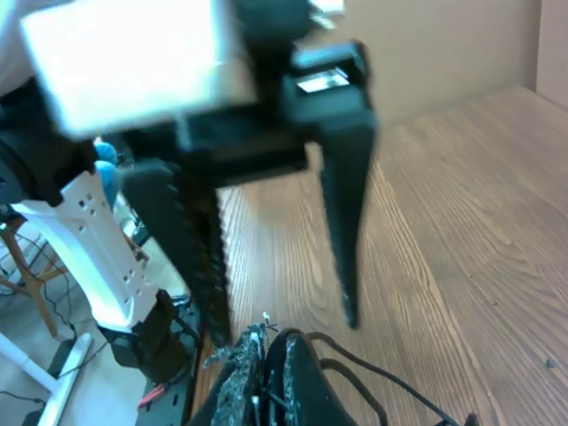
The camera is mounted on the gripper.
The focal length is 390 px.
Q1. If I'm looking through this camera, how far away is the spot at pixel (495, 219), in mm? Roughly is fine. Number only.
A1. 599

Q2. Checking: how far is the spot at pixel (50, 285) from my camera right now, in mm? Roughly is fine. Number only.
A2. 2368

Q3. Estimate the distance that separates the spot at pixel (50, 285) and the spot at pixel (567, 179). [mm] Roughly is fine. Number only.
A3. 2642

Q4. At what distance from the camera does the spot at pixel (18, 236) appear, in mm? Roughly is fine. Number only.
A4. 2140

Q5. What's the straight distance from the spot at pixel (372, 326) over to the spot at pixel (473, 34), in mm? Roughly is fine. Number only.
A5. 681

Q6. is the spot at pixel (372, 326) closer than 270 millimeters to the camera
A6. no

Q7. nearer the camera? the spot at pixel (567, 179) or the spot at pixel (479, 62)
A7. spot at pixel (567, 179)

